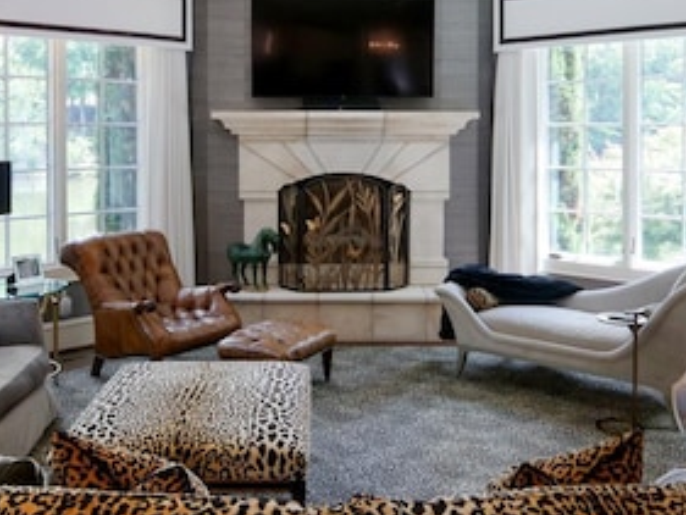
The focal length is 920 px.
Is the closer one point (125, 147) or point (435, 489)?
point (435, 489)

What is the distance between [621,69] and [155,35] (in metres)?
3.11

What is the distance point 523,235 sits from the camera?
6.40 meters

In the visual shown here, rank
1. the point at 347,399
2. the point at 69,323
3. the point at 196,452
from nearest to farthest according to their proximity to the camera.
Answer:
the point at 196,452 → the point at 347,399 → the point at 69,323

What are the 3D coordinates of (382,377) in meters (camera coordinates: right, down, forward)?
(0.22, 0.67, 5.32)

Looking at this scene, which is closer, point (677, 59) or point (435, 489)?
point (435, 489)

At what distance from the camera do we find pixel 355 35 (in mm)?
6254

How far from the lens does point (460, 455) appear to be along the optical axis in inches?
161

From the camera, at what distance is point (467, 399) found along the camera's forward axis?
493 centimetres

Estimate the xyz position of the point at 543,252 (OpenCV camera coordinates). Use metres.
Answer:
(1.40, -0.04, 6.45)

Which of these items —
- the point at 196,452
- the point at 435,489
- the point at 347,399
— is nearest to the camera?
the point at 196,452

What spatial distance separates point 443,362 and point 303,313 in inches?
40.9

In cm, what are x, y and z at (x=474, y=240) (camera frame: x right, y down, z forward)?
(94, -13, 655)

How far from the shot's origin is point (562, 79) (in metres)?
6.25

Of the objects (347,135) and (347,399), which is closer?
(347,399)

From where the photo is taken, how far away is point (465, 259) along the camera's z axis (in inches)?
258

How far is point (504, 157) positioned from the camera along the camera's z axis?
20.9 feet

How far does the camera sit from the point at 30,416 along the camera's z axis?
4088 millimetres

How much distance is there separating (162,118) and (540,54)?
2.65m

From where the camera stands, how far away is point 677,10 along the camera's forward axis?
17.7 ft

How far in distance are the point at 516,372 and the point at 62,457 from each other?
13.0 feet

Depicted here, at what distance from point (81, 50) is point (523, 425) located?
3.68 meters

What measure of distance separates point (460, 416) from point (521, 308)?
0.91 metres
